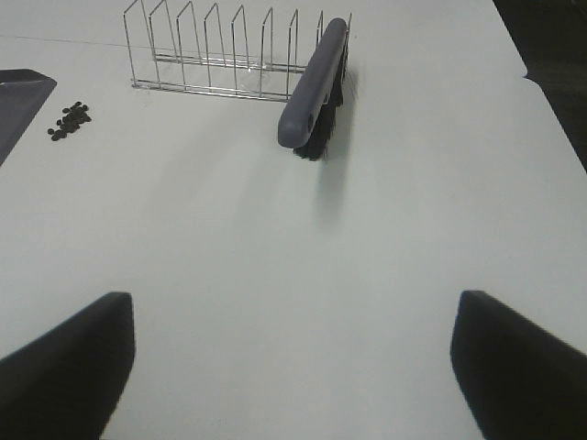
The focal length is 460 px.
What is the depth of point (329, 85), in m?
0.491
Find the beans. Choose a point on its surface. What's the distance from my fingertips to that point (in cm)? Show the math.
Where the fingertips would meet: pixel (294, 323), depth ≈ 12.0 cm
Beans: pixel (69, 120), depth ≈ 59.6 cm
Forward = object depth - fingertip depth = 59.6 - 12.0 = 47.6 cm
Right of the fingertips ≈ -28.9 cm
Down from the fingertips ≈ -13.9 cm
Distance = sqrt(forward^2 + right^2 + down^2) = sqrt(47.6^2 + (-28.9)^2 + (-13.9)^2) = 57.4 cm
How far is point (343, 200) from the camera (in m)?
0.516
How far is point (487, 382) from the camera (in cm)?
10.4
